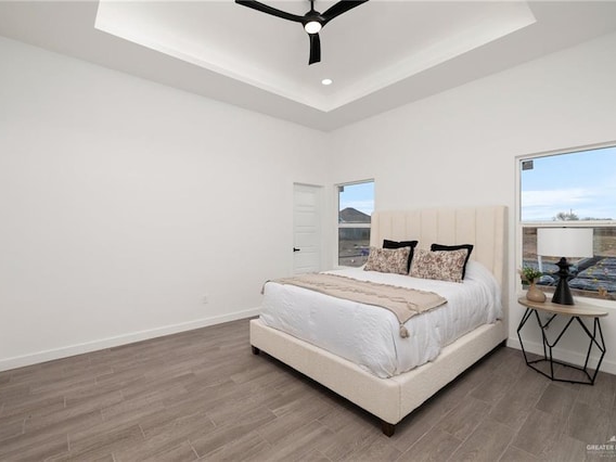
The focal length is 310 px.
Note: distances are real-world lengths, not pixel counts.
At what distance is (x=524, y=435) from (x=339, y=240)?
3813 mm

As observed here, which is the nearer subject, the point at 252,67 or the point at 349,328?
the point at 349,328

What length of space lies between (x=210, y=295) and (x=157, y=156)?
184cm

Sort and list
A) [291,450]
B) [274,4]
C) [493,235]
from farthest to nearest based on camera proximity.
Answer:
[493,235] → [274,4] → [291,450]

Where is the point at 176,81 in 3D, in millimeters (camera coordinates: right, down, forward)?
(-1551, -1749, 3581)

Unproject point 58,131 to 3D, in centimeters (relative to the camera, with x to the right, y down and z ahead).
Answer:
(-245, -97, 296)

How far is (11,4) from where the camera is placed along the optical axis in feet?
7.63

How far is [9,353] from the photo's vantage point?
107 inches

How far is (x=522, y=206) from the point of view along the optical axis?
3.38 metres

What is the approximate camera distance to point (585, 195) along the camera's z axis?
9.89 ft

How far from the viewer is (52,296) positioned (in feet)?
9.58

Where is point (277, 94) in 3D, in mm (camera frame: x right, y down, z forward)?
(-406, -1762, 3984)

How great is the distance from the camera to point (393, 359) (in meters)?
1.94

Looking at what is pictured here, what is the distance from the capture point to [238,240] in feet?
14.2

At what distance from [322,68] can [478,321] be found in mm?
3280

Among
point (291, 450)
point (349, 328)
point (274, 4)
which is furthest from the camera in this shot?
point (274, 4)

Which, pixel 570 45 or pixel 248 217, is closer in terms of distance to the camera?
pixel 570 45

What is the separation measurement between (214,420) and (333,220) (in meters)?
3.92

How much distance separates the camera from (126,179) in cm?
336

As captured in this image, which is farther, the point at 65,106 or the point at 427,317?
the point at 65,106

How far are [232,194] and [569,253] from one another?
145 inches

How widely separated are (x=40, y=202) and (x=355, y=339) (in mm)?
3129

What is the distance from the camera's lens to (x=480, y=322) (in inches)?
116
